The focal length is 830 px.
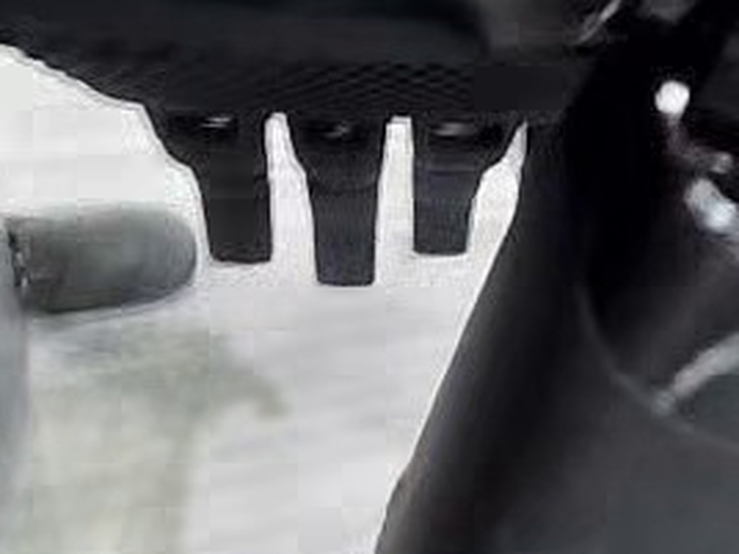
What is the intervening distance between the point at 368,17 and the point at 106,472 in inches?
21.63

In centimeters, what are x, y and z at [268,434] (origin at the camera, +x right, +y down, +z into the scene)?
(-7.1, 11.0, 58.5)

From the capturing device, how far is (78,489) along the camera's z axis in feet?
1.82

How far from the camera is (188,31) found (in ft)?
0.22

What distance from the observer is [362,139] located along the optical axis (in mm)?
117

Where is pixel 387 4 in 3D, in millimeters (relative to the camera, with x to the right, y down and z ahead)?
(1, -20, 61)

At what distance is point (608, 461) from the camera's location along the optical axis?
6.5cm

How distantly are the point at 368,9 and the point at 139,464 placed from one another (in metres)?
0.55

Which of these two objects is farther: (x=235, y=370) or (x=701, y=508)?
(x=235, y=370)

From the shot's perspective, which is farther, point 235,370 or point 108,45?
point 235,370

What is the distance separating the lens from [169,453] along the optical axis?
574 mm

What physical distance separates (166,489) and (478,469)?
530 millimetres

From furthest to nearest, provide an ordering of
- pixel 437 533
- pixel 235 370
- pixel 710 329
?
pixel 235 370, pixel 437 533, pixel 710 329

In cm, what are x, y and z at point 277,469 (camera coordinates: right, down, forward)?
(-6.4, 13.4, 57.8)

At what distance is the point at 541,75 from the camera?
0.238 ft

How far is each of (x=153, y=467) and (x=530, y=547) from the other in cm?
53.4

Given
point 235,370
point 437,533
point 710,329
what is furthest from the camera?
point 235,370

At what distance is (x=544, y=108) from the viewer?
0.08m

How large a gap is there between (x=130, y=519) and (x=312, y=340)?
168mm

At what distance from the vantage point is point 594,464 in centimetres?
6.5

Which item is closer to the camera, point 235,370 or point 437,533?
point 437,533

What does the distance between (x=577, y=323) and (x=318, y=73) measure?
0.03m

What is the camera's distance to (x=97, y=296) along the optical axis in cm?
54.3
